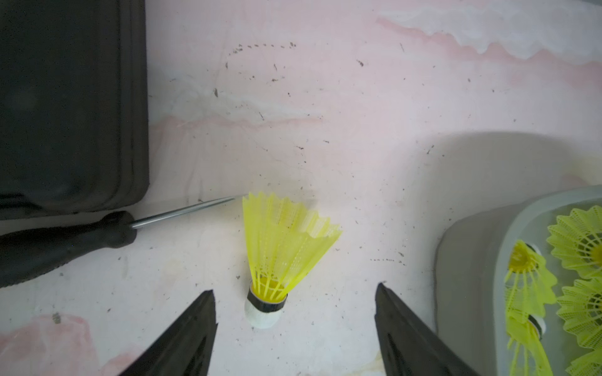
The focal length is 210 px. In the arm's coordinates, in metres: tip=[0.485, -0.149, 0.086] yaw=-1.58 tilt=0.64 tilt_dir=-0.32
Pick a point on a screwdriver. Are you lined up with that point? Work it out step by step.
Screwdriver: pixel (65, 240)
Spot straight below the gripper: (285, 282)
Error right in the picture ≈ -0.120 m
Error up in the picture ≈ 0.024 m
Picture right, in the arm's axes = (cos(yaw), sin(yaw)) = (cos(-1.58), sin(-1.58)) = (-0.009, -1.000)
Picture up, in the arm's axes = (-sin(yaw), cos(yaw)) = (1.000, -0.009)
Move = error right × picture right + error up × picture up = -0.120 × (-0.009, -1.000) + 0.024 × (1.000, -0.009) = (0.025, 0.120) m
Target = tip + move = (0.485, -0.149) + (0.025, 0.120) = (0.510, -0.029) m
Distance to move = √(0.025² + 0.120²) = 0.123 m
Lined up (within 0.02 m)? 0.123 ≥ 0.02, so no
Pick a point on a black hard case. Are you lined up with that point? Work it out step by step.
Black hard case: pixel (65, 104)
Spot straight below the gripper: (285, 282)
Error right in the picture ≈ -0.096 m
Error up in the picture ≈ 0.078 m
Picture right, in the arm's axes = (cos(yaw), sin(yaw)) = (cos(-1.58), sin(-1.58)) = (-0.009, -1.000)
Picture up, in the arm's axes = (-sin(yaw), cos(yaw)) = (1.000, -0.009)
Move = error right × picture right + error up × picture up = -0.096 × (-0.009, -1.000) + 0.078 × (1.000, -0.009) = (0.079, 0.095) m
Target = tip + move = (0.485, -0.149) + (0.079, 0.095) = (0.564, -0.054) m
Distance to move = √(0.079² + 0.095²) = 0.124 m
Lined up (within 0.02 m)? 0.124 ≥ 0.02, so no
